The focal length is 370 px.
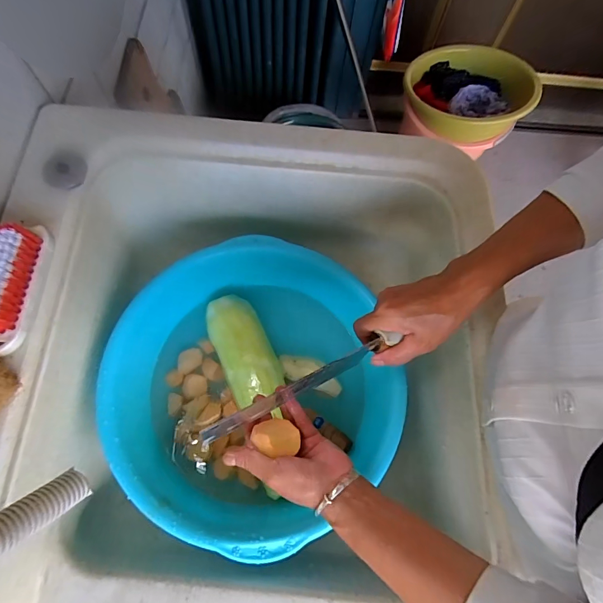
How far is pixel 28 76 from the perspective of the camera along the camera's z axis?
1.494ft

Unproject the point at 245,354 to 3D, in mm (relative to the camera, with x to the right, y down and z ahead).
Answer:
(-77, 73, 515)

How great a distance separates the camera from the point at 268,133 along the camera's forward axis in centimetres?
48.4

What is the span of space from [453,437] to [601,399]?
235mm

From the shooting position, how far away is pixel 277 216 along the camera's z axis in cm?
57.1

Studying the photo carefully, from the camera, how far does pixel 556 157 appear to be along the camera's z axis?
1474 mm

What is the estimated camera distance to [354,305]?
1.711ft

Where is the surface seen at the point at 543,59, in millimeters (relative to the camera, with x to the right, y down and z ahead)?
(857, -857, 1318)

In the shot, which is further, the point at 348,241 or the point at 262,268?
the point at 348,241

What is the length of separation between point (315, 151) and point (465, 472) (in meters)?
0.418

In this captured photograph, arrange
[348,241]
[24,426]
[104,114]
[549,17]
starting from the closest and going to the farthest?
[24,426], [104,114], [348,241], [549,17]

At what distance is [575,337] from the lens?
0.752 feet

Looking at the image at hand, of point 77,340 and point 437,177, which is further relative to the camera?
point 437,177

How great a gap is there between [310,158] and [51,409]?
1.373ft

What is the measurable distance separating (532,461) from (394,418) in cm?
20.0

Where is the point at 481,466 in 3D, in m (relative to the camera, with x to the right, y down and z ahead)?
(0.184, 0.168, 0.380)

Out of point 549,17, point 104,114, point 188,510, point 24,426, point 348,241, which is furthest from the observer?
point 549,17

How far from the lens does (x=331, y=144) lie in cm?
48.7

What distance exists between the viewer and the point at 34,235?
1.269 feet

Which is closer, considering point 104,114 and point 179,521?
point 179,521

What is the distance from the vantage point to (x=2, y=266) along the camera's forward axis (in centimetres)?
36.5

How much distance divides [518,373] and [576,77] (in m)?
1.689

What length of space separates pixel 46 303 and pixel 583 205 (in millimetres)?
538
